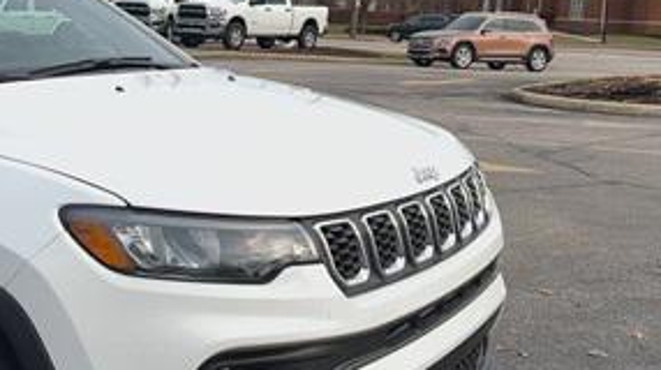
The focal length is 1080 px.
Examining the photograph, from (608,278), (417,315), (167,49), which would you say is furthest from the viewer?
(608,278)

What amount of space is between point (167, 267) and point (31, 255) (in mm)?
301

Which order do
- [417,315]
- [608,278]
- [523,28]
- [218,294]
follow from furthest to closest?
[523,28], [608,278], [417,315], [218,294]

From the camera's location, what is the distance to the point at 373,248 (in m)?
2.58

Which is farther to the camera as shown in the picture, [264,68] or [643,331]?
[264,68]

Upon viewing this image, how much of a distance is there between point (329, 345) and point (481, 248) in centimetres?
88

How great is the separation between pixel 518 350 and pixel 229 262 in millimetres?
2902

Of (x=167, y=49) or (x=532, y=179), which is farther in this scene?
(x=532, y=179)

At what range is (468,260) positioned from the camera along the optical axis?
3.03 m

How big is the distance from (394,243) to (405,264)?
0.22ft

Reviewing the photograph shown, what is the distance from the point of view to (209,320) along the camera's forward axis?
230 centimetres

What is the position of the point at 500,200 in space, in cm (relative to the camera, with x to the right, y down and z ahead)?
(132, 12, 866)

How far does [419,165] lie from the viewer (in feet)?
9.83

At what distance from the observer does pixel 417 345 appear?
2724 millimetres

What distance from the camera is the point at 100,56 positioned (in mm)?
3649

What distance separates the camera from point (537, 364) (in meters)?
4.82

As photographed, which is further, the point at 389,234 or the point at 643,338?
the point at 643,338

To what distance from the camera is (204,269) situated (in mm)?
2331

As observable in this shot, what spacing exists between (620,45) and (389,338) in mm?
68009

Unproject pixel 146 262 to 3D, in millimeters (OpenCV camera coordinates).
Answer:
(-396, 167, 2298)

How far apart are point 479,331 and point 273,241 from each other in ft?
3.15

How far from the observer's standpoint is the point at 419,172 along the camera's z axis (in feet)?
9.67

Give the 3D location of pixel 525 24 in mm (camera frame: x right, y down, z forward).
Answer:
(6057, -5034, 34393)
